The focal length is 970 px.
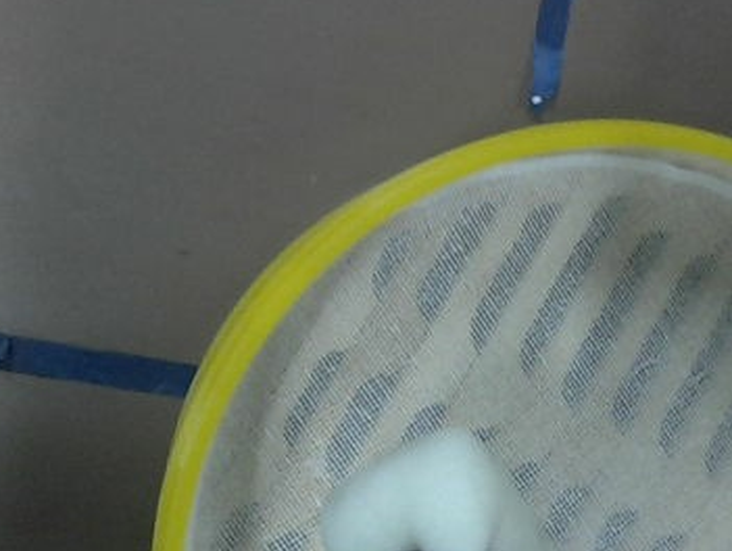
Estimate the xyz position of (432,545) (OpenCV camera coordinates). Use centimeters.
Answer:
(1.2, 5.0, 18.0)

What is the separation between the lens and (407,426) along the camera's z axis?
26.4cm

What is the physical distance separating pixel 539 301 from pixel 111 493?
0.132 meters

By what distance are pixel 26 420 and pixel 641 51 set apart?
212mm

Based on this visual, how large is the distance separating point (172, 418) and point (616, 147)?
144 millimetres

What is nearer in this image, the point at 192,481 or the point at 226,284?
the point at 192,481

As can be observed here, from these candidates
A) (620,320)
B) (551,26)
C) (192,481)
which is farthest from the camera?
(551,26)

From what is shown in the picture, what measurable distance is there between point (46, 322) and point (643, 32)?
0.197 meters

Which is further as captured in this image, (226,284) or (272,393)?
(226,284)

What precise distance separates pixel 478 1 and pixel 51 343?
0.525 feet

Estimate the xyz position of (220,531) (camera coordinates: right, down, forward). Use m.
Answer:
(-0.037, 0.064, 0.242)

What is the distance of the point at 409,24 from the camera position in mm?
287

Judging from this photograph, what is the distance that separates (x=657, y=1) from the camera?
297 millimetres

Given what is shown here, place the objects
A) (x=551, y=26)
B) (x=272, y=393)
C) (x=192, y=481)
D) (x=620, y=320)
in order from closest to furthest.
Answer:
(x=192, y=481) < (x=272, y=393) < (x=620, y=320) < (x=551, y=26)

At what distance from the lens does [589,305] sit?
269 mm

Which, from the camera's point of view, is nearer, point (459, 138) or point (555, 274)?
point (555, 274)

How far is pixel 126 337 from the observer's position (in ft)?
0.907

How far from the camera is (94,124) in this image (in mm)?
276

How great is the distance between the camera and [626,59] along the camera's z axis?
0.969 feet

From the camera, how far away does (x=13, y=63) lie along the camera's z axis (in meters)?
0.273

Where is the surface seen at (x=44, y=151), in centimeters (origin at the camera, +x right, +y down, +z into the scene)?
(-9.1, -3.5, 27.4)

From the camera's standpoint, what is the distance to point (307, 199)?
283mm

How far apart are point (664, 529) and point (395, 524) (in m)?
0.120
